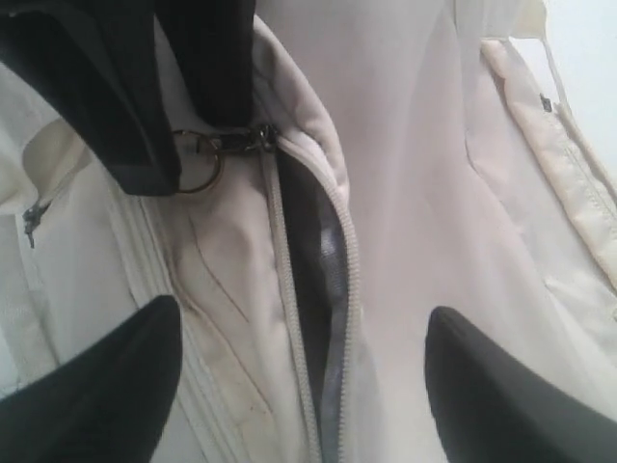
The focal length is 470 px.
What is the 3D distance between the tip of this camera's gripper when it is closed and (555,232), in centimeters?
26.2

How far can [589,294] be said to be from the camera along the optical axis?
0.998ft

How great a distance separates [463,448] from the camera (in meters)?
0.09

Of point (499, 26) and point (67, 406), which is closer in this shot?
point (67, 406)

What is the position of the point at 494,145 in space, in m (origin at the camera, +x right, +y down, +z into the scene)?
(0.126, -0.045, 0.324)

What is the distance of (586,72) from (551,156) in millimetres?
228

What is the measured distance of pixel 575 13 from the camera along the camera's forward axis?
0.53 metres

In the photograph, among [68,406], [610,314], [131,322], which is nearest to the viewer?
[68,406]

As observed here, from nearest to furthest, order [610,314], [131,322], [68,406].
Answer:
1. [68,406]
2. [131,322]
3. [610,314]

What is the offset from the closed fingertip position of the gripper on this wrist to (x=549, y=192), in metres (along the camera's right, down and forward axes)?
(0.165, -0.045, 0.207)

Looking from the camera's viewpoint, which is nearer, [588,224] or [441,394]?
[441,394]

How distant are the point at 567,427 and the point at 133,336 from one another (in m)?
0.08

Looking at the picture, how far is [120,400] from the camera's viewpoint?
0.08m

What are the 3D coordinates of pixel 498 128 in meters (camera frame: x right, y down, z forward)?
(0.131, -0.057, 0.328)

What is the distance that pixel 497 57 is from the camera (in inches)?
13.30

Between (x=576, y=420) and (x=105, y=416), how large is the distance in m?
0.07

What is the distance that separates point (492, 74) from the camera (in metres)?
0.34

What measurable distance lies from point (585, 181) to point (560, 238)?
0.05 meters

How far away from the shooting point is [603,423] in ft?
0.24

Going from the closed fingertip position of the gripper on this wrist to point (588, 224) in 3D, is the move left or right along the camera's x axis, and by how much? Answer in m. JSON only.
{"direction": "right", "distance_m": 0.191}

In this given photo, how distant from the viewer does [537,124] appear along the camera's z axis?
0.34m

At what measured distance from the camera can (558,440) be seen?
0.07 m

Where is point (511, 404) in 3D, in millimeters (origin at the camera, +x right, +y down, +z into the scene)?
(32, 31, 77)

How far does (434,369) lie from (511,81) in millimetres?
289

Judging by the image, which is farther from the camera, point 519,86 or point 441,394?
point 519,86

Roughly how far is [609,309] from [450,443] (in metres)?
0.26

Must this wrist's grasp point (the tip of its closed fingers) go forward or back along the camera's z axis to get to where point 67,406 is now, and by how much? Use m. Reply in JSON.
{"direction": "back", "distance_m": 0.050}
